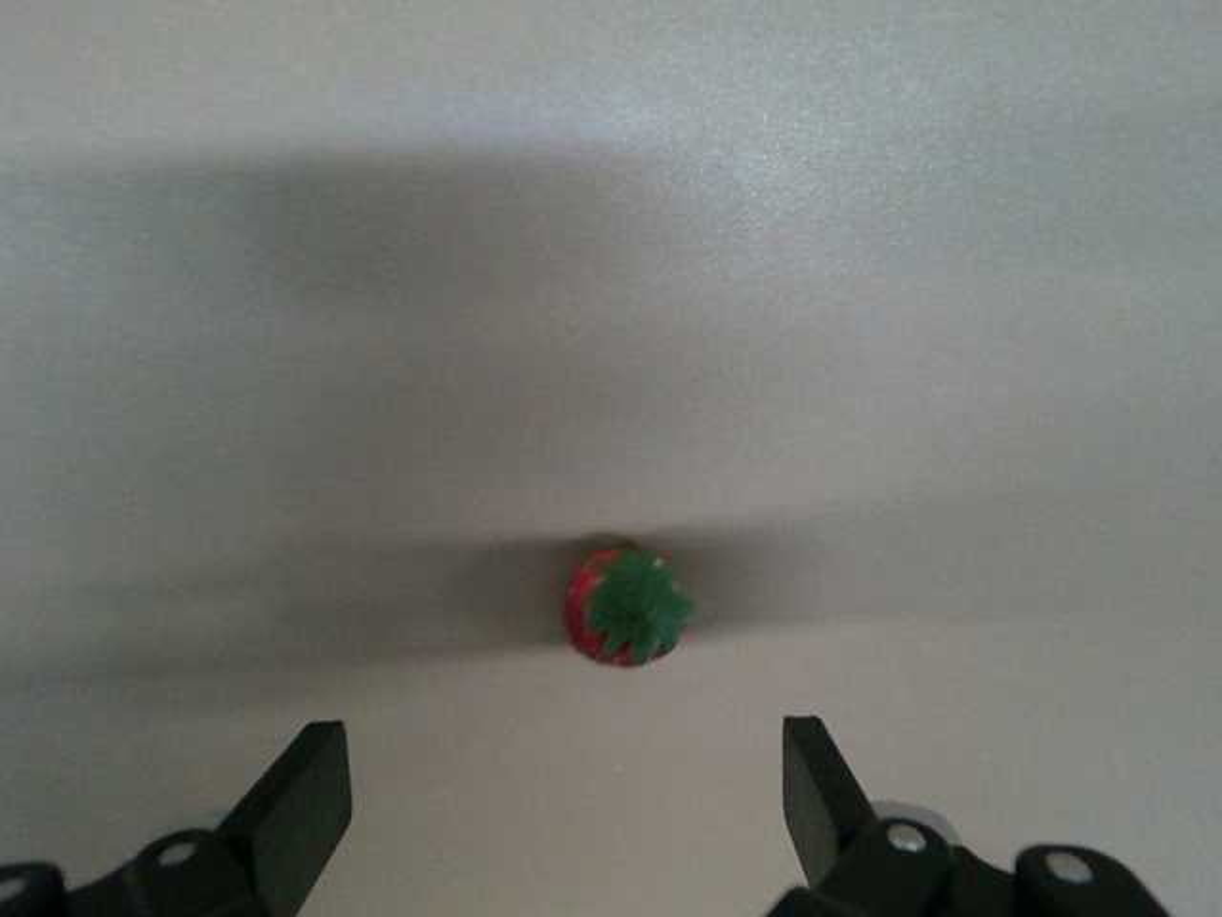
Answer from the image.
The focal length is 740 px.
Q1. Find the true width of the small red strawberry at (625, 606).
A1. Approximately 3.1 cm.

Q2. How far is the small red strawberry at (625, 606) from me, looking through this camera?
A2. That's 18.7 cm.

